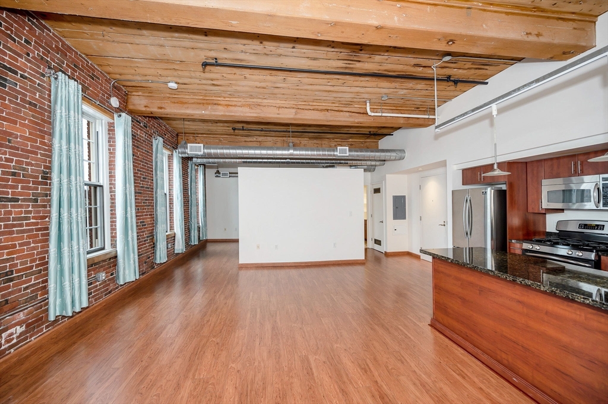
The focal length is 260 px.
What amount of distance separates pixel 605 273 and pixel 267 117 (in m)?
4.61

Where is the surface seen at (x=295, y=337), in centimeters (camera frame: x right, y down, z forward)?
(-9, 151, 291)

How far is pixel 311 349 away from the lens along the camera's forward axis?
266cm

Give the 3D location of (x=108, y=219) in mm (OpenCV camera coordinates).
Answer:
(-3047, 268, 4062)

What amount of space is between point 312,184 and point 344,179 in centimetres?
86

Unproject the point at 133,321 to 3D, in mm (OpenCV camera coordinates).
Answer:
(-2173, 1519, 3320)

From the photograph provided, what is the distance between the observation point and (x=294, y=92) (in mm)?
4422

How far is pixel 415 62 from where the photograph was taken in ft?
11.4

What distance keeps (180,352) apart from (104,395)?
0.67 m

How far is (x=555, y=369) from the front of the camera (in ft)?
5.98

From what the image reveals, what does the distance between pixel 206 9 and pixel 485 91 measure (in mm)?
4162

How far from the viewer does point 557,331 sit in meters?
1.80

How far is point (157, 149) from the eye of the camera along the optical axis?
551 cm

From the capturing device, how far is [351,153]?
648 cm

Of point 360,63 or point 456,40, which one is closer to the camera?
point 456,40

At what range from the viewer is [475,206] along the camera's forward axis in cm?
434

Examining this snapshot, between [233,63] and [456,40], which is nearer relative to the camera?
[456,40]

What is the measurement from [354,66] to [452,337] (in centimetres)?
351

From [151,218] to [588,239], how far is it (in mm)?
7028

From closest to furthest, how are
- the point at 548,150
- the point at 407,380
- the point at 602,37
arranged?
the point at 407,380, the point at 602,37, the point at 548,150

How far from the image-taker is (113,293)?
13.0 ft

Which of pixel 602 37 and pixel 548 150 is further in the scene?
pixel 548 150

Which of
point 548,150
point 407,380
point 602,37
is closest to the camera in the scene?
point 407,380
